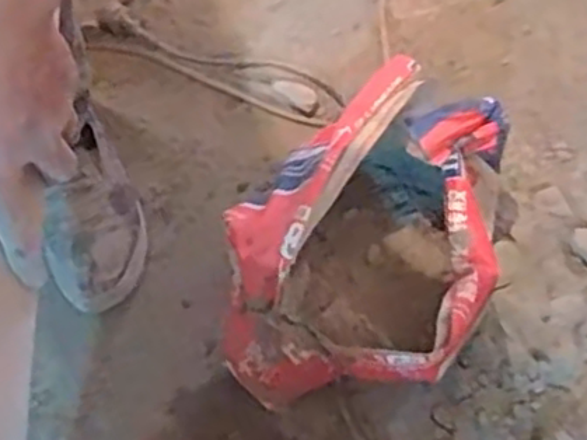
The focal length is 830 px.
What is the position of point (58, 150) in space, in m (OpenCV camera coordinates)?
(-0.150, -0.044, 0.530)

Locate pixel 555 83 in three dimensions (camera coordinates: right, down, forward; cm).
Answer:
(32.1, -16.8, 102.2)

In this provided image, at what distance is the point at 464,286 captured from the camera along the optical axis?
27.95 inches

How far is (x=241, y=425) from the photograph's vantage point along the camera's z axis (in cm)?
85.8

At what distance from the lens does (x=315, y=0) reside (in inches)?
42.22

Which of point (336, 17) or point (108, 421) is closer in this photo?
point (108, 421)

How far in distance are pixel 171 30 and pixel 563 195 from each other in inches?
20.23

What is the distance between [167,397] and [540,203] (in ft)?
1.516

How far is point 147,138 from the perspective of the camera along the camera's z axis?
3.216ft

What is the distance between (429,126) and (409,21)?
34.4 cm

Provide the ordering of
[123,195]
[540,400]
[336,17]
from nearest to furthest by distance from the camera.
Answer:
[540,400] → [123,195] → [336,17]

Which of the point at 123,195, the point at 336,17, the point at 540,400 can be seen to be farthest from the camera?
the point at 336,17

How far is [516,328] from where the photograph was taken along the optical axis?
34.16 inches

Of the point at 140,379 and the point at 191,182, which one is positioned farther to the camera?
the point at 191,182

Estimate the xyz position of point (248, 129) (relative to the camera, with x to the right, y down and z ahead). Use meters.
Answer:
(-0.053, -0.108, 0.990)

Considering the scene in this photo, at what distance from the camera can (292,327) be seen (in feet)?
2.350

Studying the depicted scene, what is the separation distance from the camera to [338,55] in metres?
1.030

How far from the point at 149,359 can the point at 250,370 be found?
0.132 m

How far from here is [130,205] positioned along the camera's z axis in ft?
3.069

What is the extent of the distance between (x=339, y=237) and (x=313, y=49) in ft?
1.039

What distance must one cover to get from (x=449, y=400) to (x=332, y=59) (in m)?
0.434

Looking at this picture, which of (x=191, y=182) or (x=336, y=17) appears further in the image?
(x=336, y=17)

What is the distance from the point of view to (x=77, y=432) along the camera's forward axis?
0.867m
